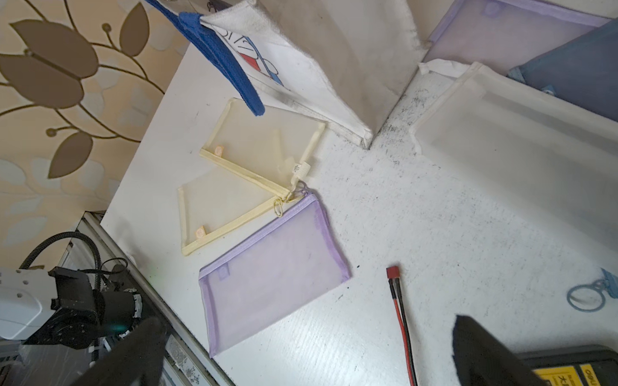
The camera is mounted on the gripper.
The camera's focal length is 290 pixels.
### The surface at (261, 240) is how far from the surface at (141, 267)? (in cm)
That's roughly 29.1 centimetres.

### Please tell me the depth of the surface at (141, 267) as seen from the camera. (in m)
About 0.551 metres.

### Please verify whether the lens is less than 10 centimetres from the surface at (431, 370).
no

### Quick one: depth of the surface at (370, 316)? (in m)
Roughly 0.331 metres from the viewpoint.

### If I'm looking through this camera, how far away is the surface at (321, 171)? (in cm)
About 40.2 centimetres from the camera.

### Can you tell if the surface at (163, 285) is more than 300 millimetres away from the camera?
yes

